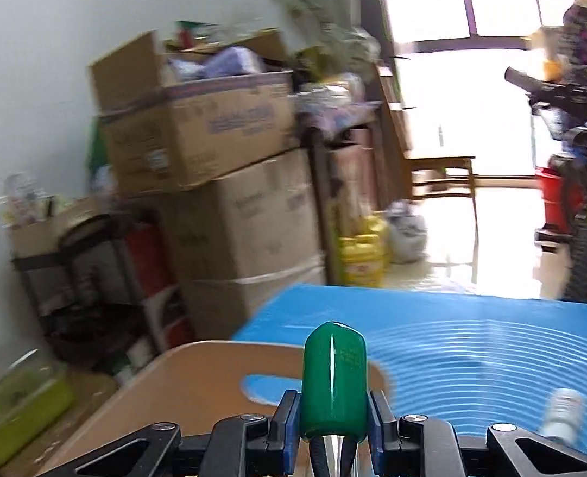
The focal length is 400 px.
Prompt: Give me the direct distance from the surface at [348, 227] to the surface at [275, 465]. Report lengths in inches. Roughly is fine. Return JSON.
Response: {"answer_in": 61}

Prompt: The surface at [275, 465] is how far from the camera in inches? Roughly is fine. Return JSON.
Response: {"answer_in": 3}

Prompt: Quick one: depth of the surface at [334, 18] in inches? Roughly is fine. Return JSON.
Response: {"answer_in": 67}

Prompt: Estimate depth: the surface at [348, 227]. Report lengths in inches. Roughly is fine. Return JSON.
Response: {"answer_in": 63}

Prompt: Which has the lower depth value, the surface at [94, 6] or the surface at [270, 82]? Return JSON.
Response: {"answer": "surface at [270, 82]"}

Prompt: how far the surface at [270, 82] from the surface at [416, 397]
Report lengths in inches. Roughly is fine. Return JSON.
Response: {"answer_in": 37}

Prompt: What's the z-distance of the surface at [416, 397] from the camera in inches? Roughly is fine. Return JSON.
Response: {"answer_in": 15}

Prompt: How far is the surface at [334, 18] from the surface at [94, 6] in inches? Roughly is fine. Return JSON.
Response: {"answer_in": 41}

